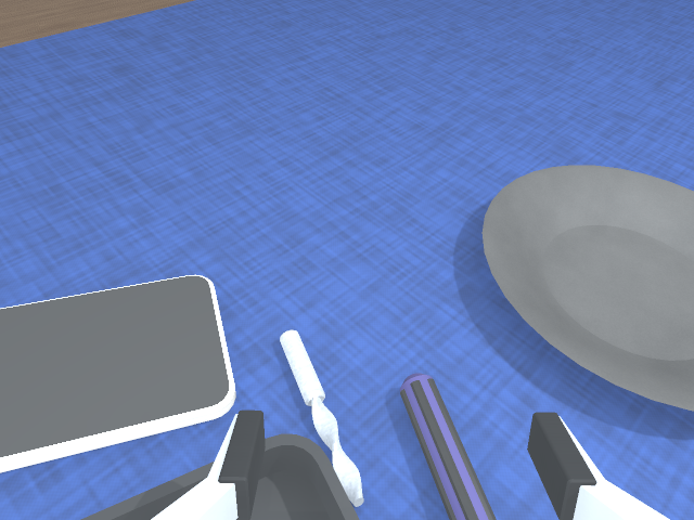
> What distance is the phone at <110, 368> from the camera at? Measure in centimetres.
21 centimeters
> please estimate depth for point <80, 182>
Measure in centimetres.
30 centimeters
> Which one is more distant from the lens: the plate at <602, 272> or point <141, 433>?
The plate at <602, 272>
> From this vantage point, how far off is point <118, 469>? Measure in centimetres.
19 centimeters
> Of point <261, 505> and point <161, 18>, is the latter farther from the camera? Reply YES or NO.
YES
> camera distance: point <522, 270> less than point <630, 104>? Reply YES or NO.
YES
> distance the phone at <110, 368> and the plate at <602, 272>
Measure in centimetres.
24 centimeters
